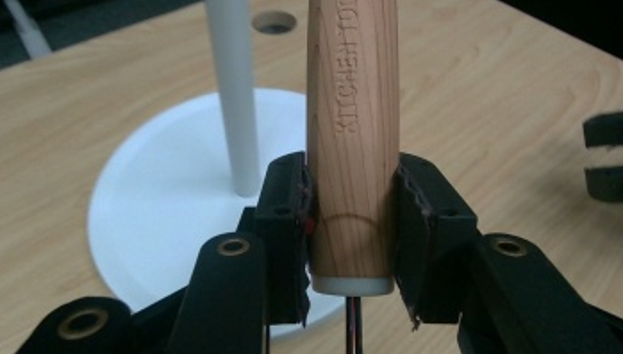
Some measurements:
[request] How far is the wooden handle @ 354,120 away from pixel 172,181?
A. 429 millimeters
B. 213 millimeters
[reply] B
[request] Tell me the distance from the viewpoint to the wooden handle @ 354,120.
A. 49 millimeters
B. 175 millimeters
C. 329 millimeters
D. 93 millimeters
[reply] D
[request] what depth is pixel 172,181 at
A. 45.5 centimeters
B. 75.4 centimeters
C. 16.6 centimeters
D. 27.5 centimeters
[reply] D
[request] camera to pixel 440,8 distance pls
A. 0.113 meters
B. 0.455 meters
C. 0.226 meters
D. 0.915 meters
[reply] B
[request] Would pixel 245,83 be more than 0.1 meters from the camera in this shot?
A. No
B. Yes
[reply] B
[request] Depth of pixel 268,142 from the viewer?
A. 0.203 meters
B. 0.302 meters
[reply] B
